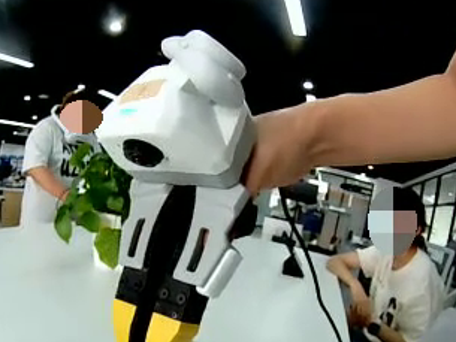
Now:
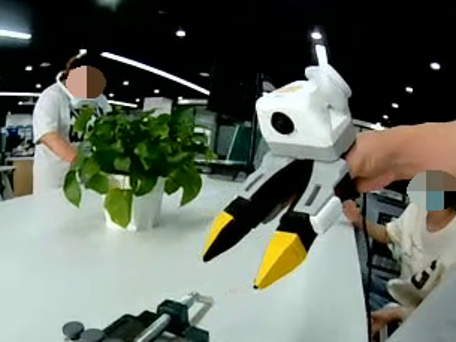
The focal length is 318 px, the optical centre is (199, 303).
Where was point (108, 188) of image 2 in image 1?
[99, 227]
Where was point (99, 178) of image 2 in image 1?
[91, 216]
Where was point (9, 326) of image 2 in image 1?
out of view
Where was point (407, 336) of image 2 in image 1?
out of view
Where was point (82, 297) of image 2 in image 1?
[68, 336]
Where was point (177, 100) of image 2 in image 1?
hidden
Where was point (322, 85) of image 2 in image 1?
moved
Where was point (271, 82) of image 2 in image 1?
hidden
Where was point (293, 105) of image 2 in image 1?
moved
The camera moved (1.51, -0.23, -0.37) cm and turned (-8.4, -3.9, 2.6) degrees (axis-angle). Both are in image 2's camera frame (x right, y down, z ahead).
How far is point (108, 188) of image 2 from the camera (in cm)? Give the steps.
Same point in image 1: (99, 227)
Lens distortion: too large to triangulate
Estimated depth: about 63.7 cm
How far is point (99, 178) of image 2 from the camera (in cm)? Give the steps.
Same point in image 1: (91, 216)
Lens distortion: too large to triangulate
Estimated depth: about 62.7 cm
